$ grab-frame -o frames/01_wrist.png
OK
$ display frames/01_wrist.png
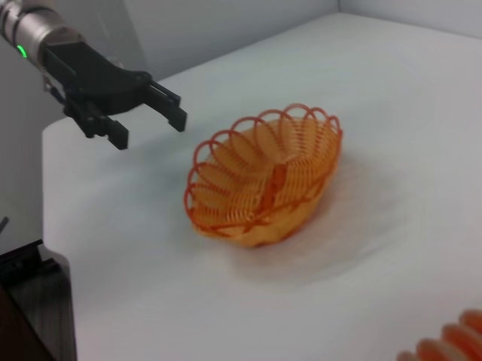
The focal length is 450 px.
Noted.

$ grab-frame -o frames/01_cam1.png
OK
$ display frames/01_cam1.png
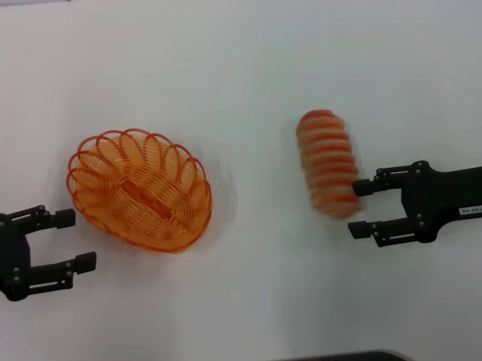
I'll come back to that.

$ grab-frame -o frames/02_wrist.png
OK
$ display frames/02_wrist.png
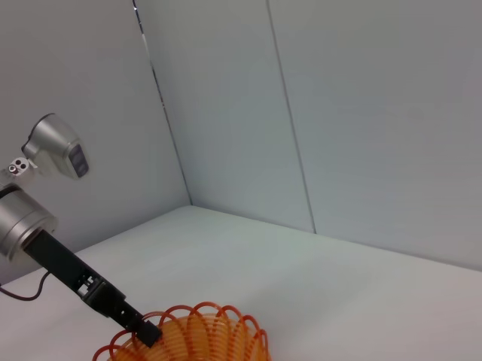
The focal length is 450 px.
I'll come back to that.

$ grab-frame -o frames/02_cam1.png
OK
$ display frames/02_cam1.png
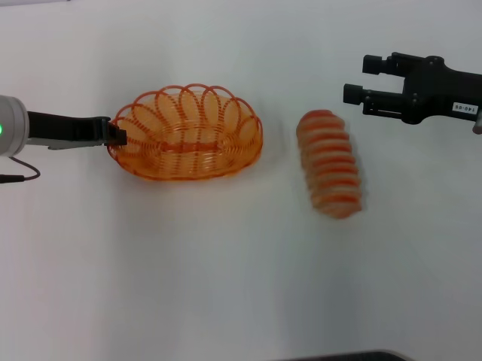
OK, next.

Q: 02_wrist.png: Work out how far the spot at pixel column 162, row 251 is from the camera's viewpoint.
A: I'd estimate 73.9 cm.
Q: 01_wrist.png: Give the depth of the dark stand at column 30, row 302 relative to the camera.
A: 158.4 cm from the camera.
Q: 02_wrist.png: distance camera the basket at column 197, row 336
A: Depth: 42.0 cm.
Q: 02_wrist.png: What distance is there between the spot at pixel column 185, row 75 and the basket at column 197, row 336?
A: roughly 50.5 cm
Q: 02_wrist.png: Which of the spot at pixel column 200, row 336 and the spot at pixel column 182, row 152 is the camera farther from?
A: The spot at pixel column 182, row 152 lies farther out.
